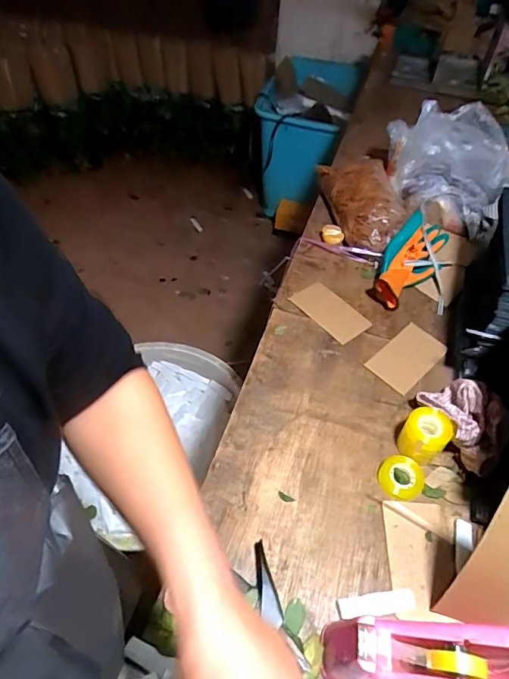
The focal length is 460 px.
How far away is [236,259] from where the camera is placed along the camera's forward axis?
6.938 feet

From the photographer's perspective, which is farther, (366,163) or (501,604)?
(366,163)

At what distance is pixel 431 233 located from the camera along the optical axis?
2.963ft

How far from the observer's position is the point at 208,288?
2.029 meters

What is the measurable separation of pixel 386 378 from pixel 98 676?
1.792ft

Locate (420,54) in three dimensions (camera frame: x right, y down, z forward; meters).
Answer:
(0.614, -1.058, 1.707)

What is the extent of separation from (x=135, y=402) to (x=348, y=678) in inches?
14.76

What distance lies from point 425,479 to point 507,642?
0.729 ft

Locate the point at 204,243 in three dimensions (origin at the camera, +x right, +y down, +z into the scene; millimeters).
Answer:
(-245, -466, 2237)

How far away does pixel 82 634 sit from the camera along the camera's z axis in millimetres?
352

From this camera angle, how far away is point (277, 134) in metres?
2.234

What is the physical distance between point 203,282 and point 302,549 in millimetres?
1577

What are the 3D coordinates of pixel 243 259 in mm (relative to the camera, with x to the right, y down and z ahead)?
(-51, -368, 2120)

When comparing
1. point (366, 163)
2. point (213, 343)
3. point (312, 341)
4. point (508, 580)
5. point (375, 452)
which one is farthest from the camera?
point (213, 343)

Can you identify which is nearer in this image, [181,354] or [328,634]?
[328,634]

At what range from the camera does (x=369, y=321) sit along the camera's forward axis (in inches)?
32.23

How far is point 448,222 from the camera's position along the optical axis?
0.924 metres

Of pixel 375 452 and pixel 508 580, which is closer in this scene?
pixel 508 580

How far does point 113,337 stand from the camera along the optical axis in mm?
385

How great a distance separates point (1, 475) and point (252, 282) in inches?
69.06

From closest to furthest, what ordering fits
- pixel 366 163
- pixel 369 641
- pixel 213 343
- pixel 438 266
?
pixel 369 641 < pixel 438 266 < pixel 366 163 < pixel 213 343

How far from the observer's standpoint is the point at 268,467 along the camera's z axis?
64.5 centimetres

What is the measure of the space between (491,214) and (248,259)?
4.410ft
